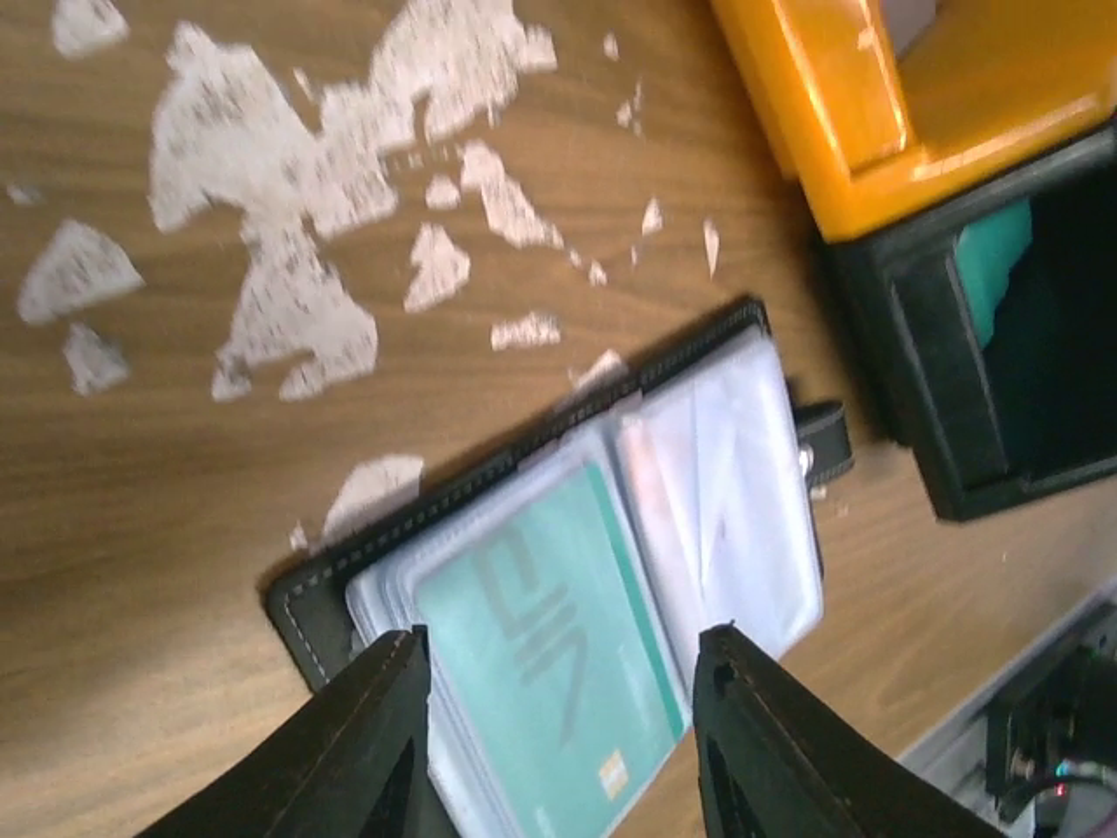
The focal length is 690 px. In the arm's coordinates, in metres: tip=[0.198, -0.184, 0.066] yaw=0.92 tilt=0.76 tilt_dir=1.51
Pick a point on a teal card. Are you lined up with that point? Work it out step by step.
Teal card: pixel (552, 659)
Spot straight below the gripper: (415, 598)
Gap right in the image ≈ 0.034 m
Gap up in the image ≈ -0.022 m
Image right, in the arm's axes = (cos(yaw), sin(yaw)) = (cos(0.92), sin(0.92)) = (0.606, 0.796)
Image up, in the arm's axes = (-sin(yaw), cos(yaw)) = (-0.796, 0.606)
Move = gap right × image right + gap up × image up = 0.034 × (0.606, 0.796) + (-0.022) × (-0.796, 0.606) = (0.038, 0.014) m
Target = tip + move = (0.198, -0.184) + (0.038, 0.014) = (0.236, -0.170) m
Length of the move = √(0.038² + 0.014²) = 0.040 m
Lined up (within 0.02 m)? 0.040 ≥ 0.02, so no
